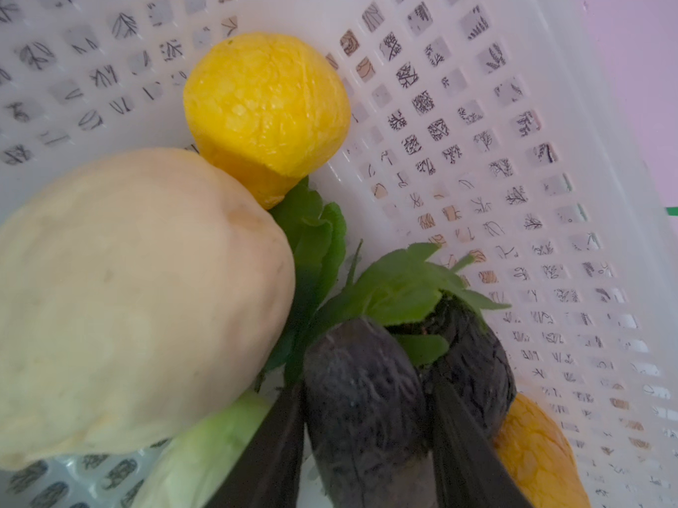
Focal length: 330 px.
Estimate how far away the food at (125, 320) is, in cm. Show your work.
Real span ≈ 6.1 cm
Endpoints: (77, 169), (163, 438)
Span in pixels = √((163 − 77)² + (438 − 169)²) = 282 px
Distance = focal length × real span ÷ span in pixels = 330 × 6.1 ÷ 282 = 7.1 cm
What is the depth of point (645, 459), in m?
0.14
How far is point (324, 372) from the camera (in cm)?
8.5
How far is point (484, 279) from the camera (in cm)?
14.5
